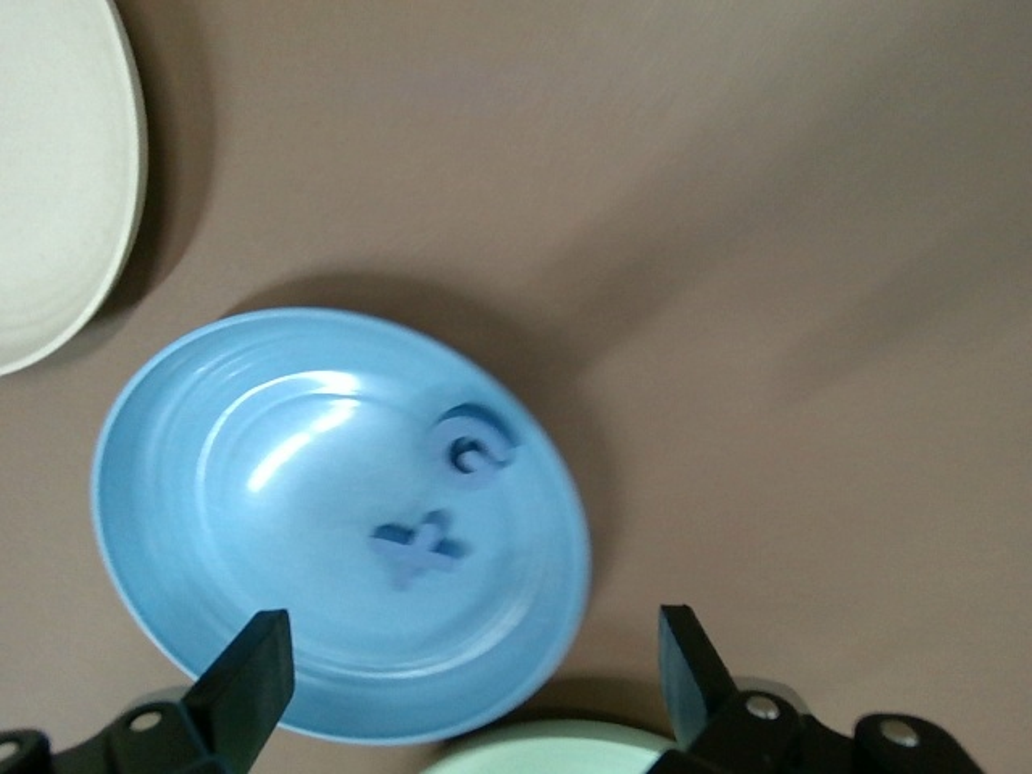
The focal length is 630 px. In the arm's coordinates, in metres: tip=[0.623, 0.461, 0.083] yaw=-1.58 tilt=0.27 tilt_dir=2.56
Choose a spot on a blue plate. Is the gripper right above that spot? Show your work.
Blue plate: at (313, 463)
Where the gripper would land: (519, 479)
Gap right in the image: about -0.085 m
Gap up in the image: about -0.001 m
Image right, in the arm's axes = (cos(yaw), sin(yaw)) = (cos(-1.58), sin(-1.58)) = (-0.009, -1.000)
Image up, in the arm's axes = (-sin(yaw), cos(yaw)) = (1.000, -0.009)
Move = gap right * image right + gap up * image up = -0.085 * (-0.009, -1.000) + (-0.001) * (1.000, -0.009) = (0.000, 0.085) m
New position = tip + move = (0.623, 0.461) + (0.000, 0.085) = (0.623, 0.546) m
Length of the move = sqrt(0.000^2 + 0.085^2) = 0.085 m
Lined up (within 0.02 m)? 0.085 >= 0.02, so no
